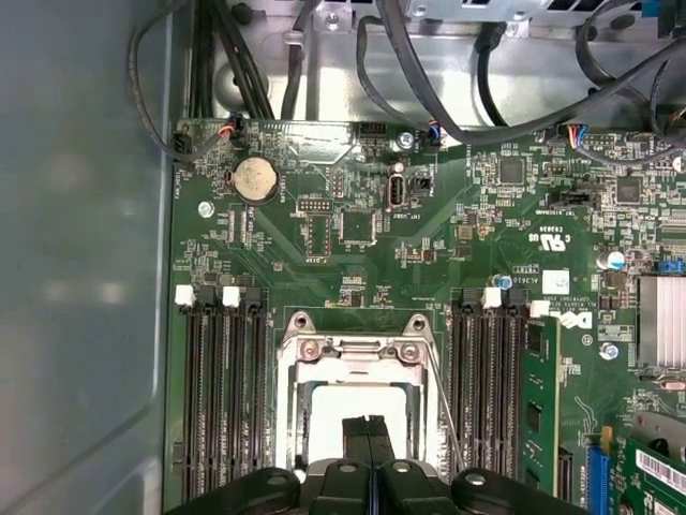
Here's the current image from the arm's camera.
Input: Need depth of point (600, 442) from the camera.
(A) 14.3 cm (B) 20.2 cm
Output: B
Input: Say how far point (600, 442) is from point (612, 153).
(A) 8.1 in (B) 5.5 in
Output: B
